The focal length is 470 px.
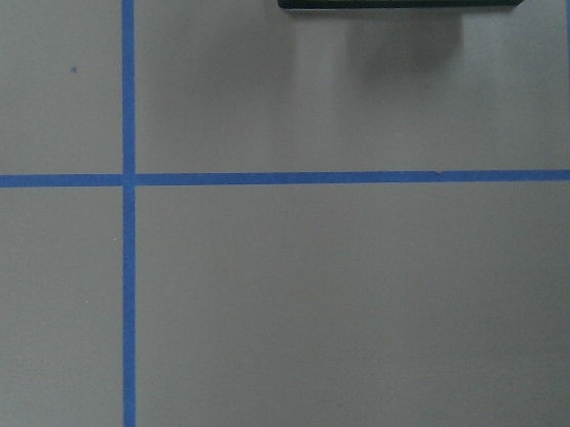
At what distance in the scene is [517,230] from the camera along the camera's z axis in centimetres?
43.9

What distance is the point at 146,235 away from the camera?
39.4 cm

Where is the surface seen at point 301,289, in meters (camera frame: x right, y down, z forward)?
(0.014, 0.066, 0.410)

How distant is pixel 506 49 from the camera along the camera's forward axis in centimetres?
44.2

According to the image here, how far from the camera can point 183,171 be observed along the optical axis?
39.9 cm

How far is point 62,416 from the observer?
381mm

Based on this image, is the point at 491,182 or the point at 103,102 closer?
the point at 103,102

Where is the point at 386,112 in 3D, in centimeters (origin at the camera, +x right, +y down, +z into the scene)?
(9.1, -9.0, 42.5)

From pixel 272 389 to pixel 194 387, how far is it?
0.067m

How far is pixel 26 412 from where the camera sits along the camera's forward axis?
0.377 metres

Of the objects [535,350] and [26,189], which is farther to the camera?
[535,350]

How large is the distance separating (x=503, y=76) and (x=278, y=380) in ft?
1.116

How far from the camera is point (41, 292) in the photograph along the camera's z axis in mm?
381

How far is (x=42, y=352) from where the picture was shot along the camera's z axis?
38.0 cm

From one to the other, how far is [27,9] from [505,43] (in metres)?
0.420

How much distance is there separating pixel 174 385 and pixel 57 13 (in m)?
0.326

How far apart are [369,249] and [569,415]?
244 millimetres

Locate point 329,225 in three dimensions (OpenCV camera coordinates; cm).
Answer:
(3.9, 1.1, 41.5)

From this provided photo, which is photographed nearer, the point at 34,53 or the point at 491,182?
the point at 34,53

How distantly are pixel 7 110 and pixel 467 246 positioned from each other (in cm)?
41.1

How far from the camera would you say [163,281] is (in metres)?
0.394
